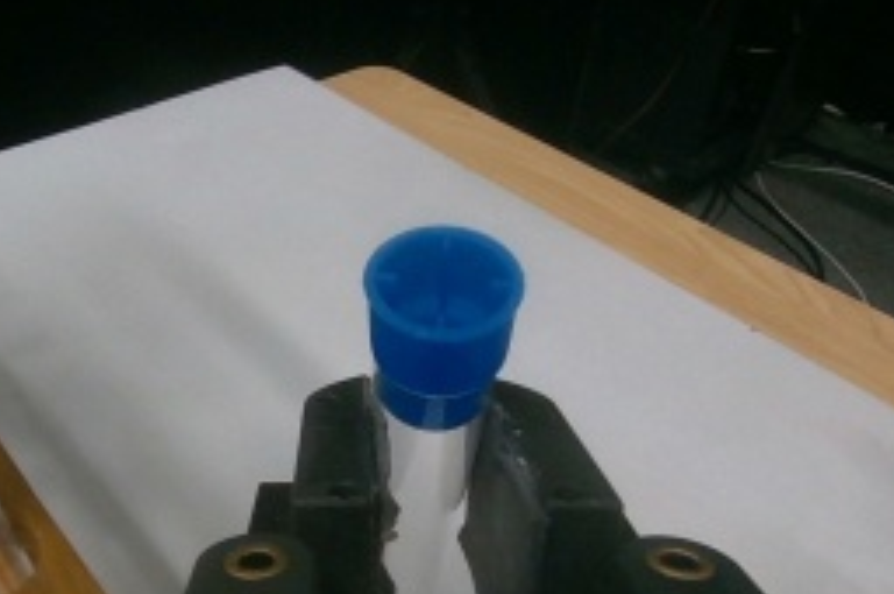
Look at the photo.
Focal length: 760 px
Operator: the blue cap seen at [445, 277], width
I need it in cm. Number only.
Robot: 1.2
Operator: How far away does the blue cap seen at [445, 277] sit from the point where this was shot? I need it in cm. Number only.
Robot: 6.7
